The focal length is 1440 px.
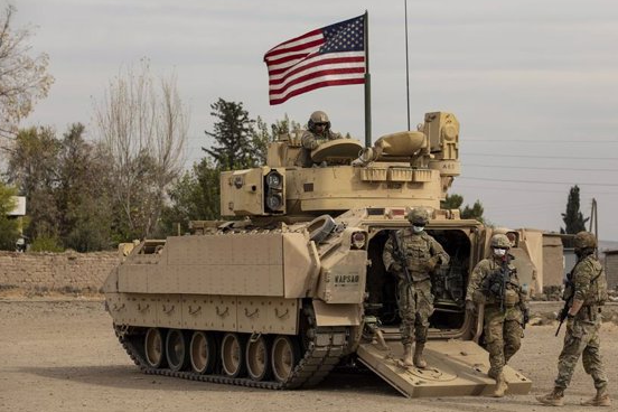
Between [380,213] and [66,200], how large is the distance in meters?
54.3

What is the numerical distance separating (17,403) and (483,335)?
567cm

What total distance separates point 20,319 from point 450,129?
17622mm

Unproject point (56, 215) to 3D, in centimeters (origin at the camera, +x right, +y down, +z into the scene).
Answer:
(-1220, 46, 6977)

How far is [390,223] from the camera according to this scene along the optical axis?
1741cm

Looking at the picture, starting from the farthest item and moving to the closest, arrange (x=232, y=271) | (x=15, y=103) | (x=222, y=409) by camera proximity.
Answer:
(x=15, y=103) → (x=232, y=271) → (x=222, y=409)

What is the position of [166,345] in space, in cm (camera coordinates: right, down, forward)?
(-207, 202, 2087)

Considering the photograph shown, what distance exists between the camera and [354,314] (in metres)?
17.0

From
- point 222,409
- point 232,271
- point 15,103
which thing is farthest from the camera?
point 15,103

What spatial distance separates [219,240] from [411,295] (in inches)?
118

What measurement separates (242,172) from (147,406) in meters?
5.08

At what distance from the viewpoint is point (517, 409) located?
49.5 ft

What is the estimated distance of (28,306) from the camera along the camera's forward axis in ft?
126

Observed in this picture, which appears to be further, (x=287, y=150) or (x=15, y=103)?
(x=15, y=103)

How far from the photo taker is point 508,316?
16376 mm

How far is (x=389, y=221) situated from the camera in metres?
17.4

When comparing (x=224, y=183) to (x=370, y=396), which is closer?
(x=370, y=396)

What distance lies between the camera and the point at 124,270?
69.7 feet

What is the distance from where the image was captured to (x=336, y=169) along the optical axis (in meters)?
19.0

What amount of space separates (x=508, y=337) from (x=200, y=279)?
4.49 metres

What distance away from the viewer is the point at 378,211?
58.4 feet

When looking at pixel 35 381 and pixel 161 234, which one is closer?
pixel 35 381

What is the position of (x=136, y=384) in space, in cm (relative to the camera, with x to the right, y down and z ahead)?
(-225, 233, 1881)
